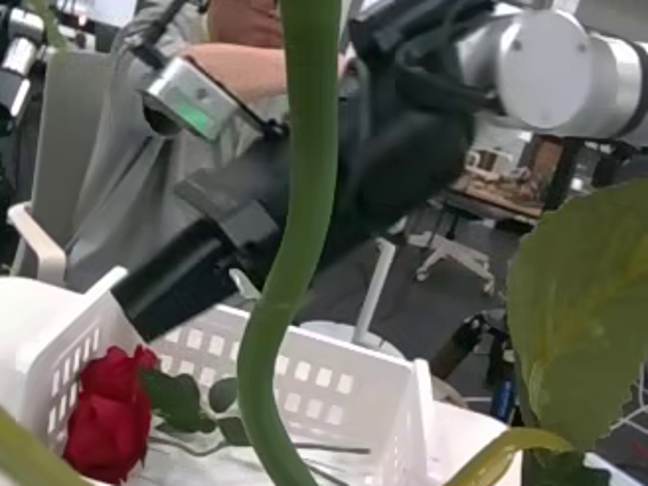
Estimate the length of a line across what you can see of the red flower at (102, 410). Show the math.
True size ≈ 6.4 cm
Opposite edges: (76, 405), (150, 420)
Size in pixels = √((150 - 76)² + (420 - 405)²) = 76 px
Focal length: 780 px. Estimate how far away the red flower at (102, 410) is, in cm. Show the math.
Depth = focal length × true size / size in pixels = 780 × 6.4 / 76 = 65.7 cm
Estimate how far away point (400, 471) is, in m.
0.762
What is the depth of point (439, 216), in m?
4.618
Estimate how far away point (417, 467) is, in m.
0.703
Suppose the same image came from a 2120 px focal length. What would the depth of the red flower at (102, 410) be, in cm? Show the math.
Depth = focal length × true size / size in pixels = 2120 × 6.4 / 76 = 178.5 cm
